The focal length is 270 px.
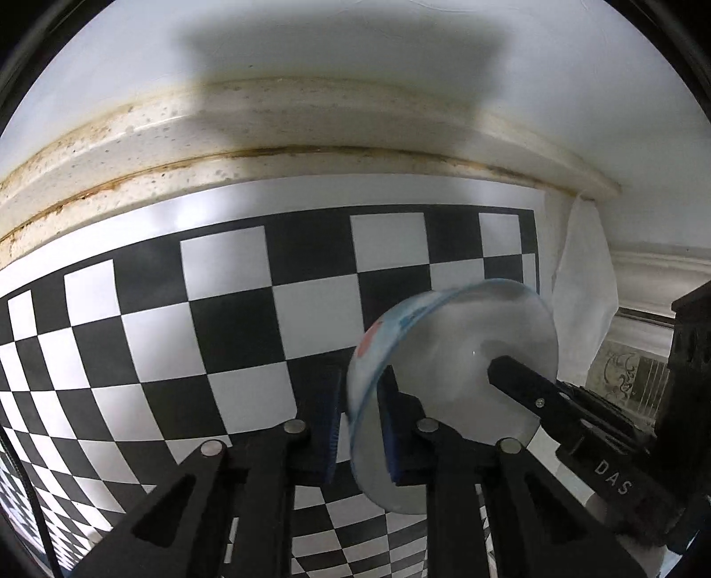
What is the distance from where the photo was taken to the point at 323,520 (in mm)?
154

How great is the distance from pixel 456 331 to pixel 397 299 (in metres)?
0.040

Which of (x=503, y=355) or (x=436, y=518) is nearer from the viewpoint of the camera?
(x=436, y=518)

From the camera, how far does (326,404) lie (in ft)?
0.302

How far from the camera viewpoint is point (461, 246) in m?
0.156

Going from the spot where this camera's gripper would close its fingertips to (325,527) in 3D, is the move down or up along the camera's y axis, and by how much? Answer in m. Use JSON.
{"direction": "down", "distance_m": 0.134}

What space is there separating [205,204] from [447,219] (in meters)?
0.132

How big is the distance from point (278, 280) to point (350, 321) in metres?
0.041

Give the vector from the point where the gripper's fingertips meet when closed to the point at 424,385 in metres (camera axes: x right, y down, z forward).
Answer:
(0.040, 0.013, 0.023)

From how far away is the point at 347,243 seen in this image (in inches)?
5.23

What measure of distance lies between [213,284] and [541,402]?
0.183 metres

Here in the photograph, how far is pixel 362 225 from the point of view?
0.440 feet

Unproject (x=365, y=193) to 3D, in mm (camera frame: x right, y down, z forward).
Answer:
(4, -58, 133)

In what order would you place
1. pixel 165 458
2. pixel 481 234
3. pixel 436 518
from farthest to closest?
pixel 481 234 > pixel 165 458 > pixel 436 518

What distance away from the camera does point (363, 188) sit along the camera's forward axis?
0.433 ft

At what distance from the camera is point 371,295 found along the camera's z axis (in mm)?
140

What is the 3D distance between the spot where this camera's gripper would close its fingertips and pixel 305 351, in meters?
0.028

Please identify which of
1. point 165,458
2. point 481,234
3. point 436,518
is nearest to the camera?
point 436,518

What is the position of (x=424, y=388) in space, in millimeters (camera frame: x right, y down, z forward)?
(40, 50, 154)

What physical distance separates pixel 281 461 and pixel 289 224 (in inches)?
3.99

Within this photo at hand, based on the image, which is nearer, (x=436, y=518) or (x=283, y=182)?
(x=436, y=518)

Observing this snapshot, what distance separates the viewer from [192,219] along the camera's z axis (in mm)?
107

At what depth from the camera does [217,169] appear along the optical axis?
11.1cm

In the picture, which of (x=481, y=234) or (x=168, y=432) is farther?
(x=481, y=234)

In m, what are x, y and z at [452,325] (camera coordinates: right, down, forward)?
(0.054, 0.012, 0.149)

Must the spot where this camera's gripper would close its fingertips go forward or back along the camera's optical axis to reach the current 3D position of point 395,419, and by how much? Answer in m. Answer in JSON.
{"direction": "back", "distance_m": 0.048}
